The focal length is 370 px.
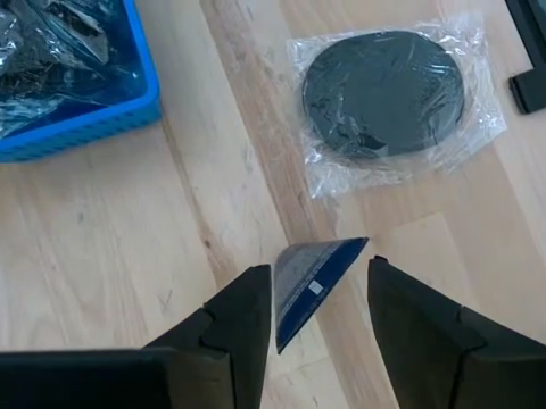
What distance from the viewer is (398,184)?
0.219 meters

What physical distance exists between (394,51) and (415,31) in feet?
0.082

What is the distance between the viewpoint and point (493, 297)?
0.212m

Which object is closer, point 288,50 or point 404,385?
point 404,385

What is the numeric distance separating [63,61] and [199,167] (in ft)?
0.277

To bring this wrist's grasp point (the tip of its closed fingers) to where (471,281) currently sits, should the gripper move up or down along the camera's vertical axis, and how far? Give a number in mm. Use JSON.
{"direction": "down", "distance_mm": 25}

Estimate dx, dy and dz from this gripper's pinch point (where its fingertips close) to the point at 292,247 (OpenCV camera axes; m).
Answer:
(-0.002, 0.004, 0.097)

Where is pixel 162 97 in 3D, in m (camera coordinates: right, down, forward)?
(-0.067, -0.065, 0.224)

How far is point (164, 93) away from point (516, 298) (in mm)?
244

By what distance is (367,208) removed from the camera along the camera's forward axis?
21.7 centimetres

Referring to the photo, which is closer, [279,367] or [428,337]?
[428,337]

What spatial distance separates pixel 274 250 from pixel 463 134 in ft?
0.440

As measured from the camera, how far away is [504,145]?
221 mm

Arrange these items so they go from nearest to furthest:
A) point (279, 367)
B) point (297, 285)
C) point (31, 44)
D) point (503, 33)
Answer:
point (297, 285) → point (31, 44) → point (279, 367) → point (503, 33)

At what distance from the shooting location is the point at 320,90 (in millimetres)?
218

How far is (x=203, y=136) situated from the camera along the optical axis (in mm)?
222

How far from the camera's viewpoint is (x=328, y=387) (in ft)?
0.679

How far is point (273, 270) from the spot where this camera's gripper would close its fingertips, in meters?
0.100

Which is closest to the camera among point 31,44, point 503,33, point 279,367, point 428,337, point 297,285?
point 428,337

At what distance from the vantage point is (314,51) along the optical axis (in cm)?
22.7

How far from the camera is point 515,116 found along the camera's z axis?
223 mm

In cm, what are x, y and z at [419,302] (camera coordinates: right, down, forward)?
(3.0, 2.0, 7.5)

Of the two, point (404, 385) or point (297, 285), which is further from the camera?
point (297, 285)

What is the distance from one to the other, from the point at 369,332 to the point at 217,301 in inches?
6.19

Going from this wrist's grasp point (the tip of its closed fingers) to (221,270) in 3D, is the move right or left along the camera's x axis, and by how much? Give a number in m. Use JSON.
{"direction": "left", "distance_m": 0.043}

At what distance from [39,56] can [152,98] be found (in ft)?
0.187

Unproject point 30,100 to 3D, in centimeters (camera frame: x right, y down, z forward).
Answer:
(-11.0, -4.7, 16.9)
